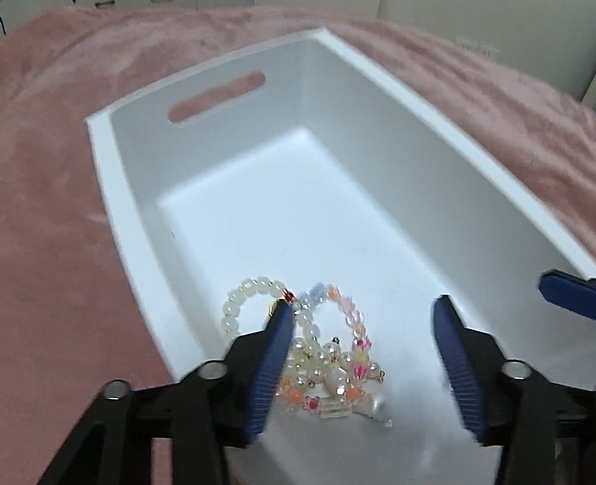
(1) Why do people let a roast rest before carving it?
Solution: Resting helps the meat hold on to its juices when it's cut.
(2) Give the depth of the white box at (473,165) relative to the camera. [m] Round it. Format: JSON
Solution: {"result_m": 0.15}
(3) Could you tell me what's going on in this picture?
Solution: A robot gripper is reaching into a white, open-topped container that holds a small pile of beaded jewelry, with pinkish fabric around it.
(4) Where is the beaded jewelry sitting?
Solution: Inside the white container
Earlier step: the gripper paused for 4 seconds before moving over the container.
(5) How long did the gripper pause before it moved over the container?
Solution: 4 seconds
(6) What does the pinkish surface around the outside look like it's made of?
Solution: It looks like a soft, plush fabric.
